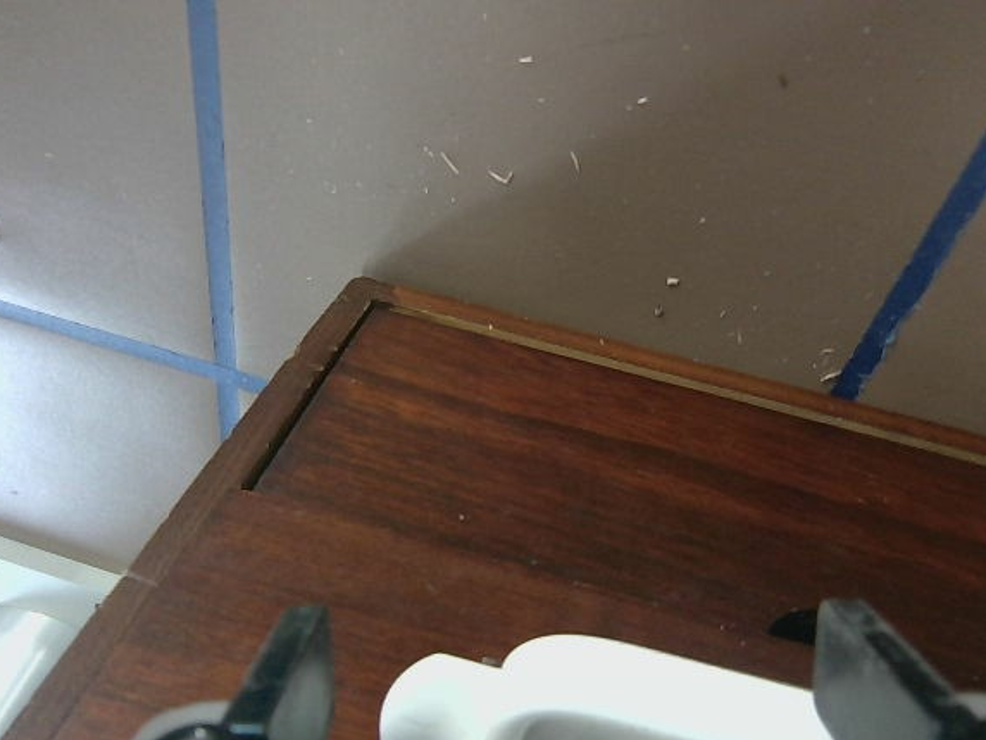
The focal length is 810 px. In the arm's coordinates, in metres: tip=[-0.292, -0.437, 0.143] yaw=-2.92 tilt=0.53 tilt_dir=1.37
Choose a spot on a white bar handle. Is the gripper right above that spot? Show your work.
White bar handle: at (638, 727)
Going straight down, the gripper lands at: (654, 254)
Error right in the picture: about 0.015 m
Error up in the picture: about -0.018 m
Picture right, in the arm's axes = (cos(yaw), sin(yaw)) = (cos(-2.92), sin(-2.92)) = (-0.976, -0.220)
Picture up, in the arm's axes = (-sin(yaw), cos(yaw)) = (0.220, -0.976)
Move = error right * picture right + error up * picture up = 0.015 * (-0.976, -0.220) + (-0.018) * (0.220, -0.976) = (-0.019, 0.014) m
New position = tip + move = (-0.292, -0.437) + (-0.019, 0.014) = (-0.311, -0.423) m
Length of the move = sqrt((-0.019)^2 + 0.014^2) = 0.024 m
Lined up (within 0.02 m)? 0.024 >= 0.02, so no
